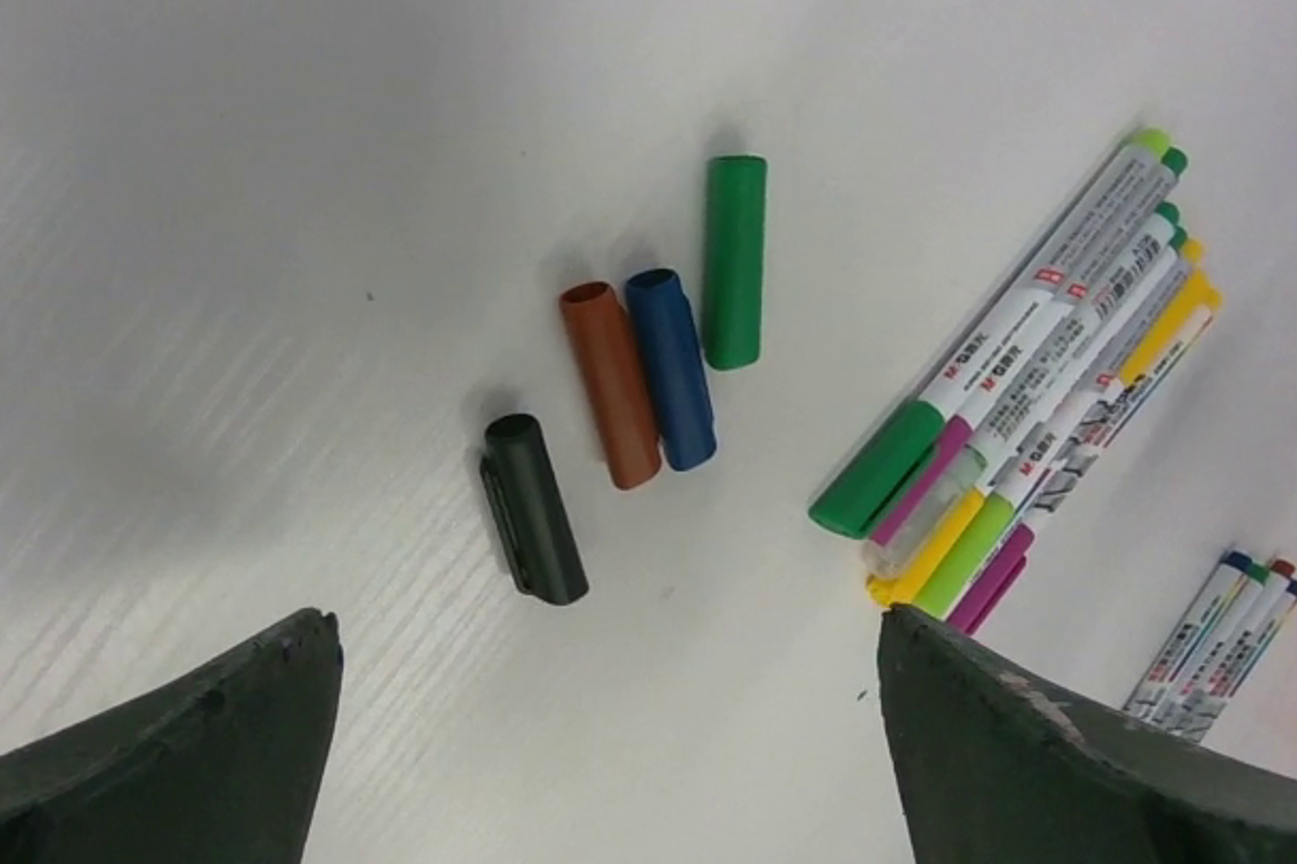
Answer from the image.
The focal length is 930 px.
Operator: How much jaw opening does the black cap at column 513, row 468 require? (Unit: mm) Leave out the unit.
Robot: 15
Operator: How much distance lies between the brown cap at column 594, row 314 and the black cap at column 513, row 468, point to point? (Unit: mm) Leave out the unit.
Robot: 33
